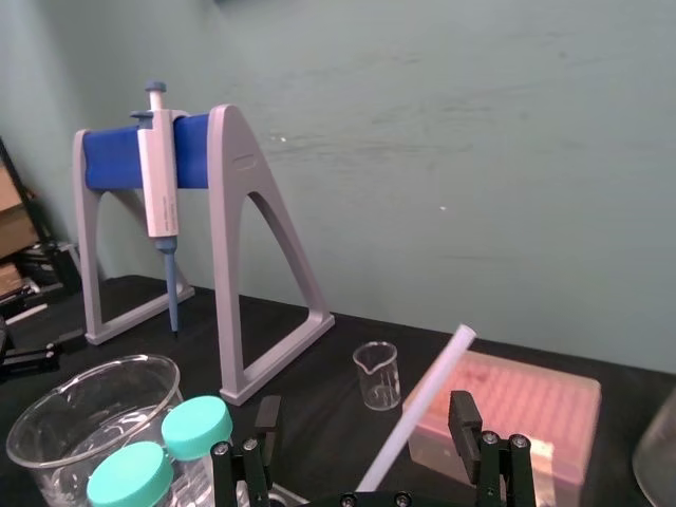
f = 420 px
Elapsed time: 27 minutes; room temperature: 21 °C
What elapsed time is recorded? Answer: 27 minutes.
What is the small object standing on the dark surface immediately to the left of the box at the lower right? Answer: It is a small, clear beaker with a pouring spout.
Please compute the straight-line distance between the point at (418, 406) and pixel (83, 152). Report lengths in centimetres. Reply in plain English. Answer: Somewhere around 53.2 cm.
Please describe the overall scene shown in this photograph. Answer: The photograph shows laboratory equipment arranged on a dark surface in front of a plain wall. A pipette hangs from a stand on the left, with transparent vessels and lidded containers in the foreground and a translucent box on the right. Dark gripper fingers are visible along the lower edge.
For this image, determine the depth of the point at (418, 406). Report lengths in centimetres. Reply in plain English. Answer: About 17.7 cm from the camera.
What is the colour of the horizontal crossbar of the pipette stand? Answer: Blue.
